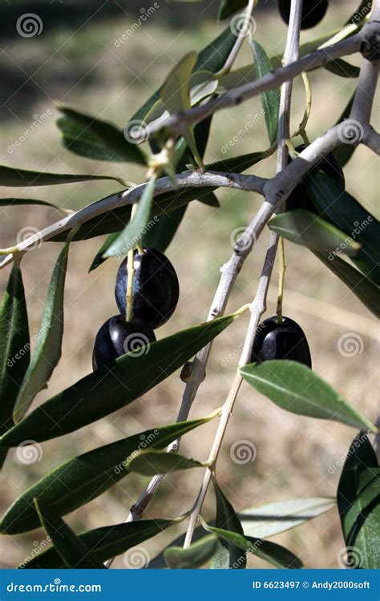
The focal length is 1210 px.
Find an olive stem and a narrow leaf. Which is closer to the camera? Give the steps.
Olive stem: at (280, 278), depth ≈ 32.0 cm
Narrow leaf: at (45, 340), depth ≈ 28.9 cm
Comparison: 28.9 < 32.0
Answer: narrow leaf
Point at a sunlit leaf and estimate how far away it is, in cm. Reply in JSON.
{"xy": [302, 392], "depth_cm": 27.3}
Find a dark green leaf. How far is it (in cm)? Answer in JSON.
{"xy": [162, 199], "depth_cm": 32.3}
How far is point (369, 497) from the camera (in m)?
0.33
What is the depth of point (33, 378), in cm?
28.1
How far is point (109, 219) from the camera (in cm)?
32.5
